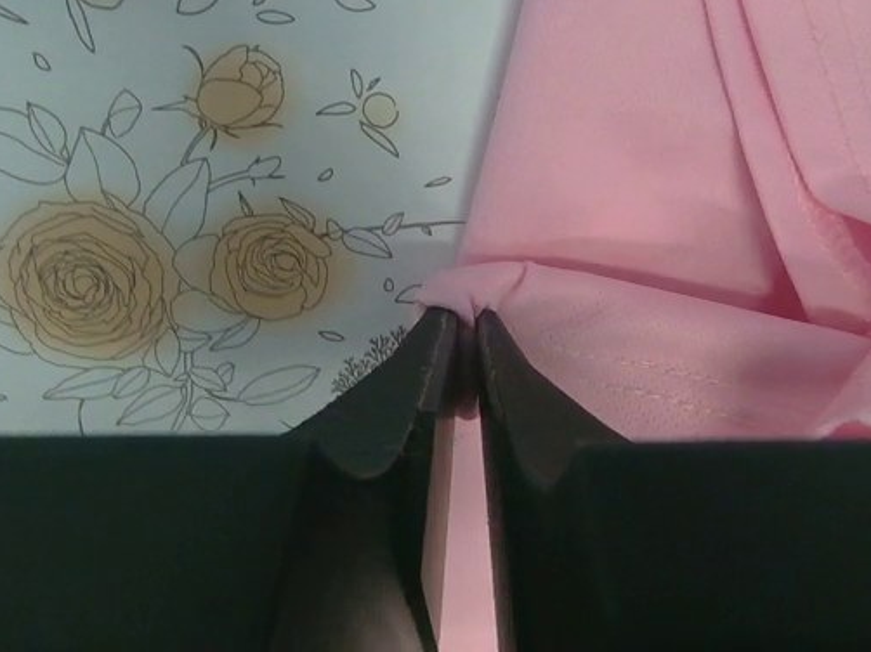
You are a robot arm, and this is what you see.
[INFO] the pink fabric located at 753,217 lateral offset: Right by 7 centimeters.
